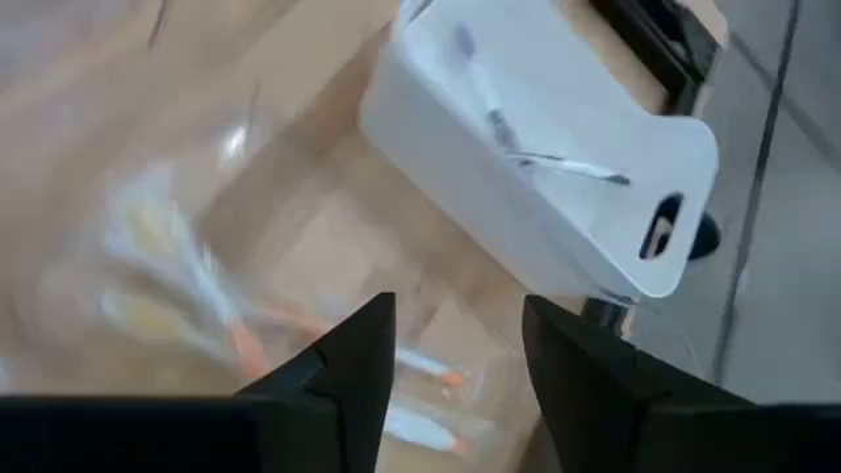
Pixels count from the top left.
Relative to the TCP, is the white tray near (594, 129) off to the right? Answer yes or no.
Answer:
yes
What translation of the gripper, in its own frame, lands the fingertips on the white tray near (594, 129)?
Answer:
right 0.110 metres / up 0.022 metres / forward 0.210 metres
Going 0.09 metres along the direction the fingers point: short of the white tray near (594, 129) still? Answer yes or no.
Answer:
yes
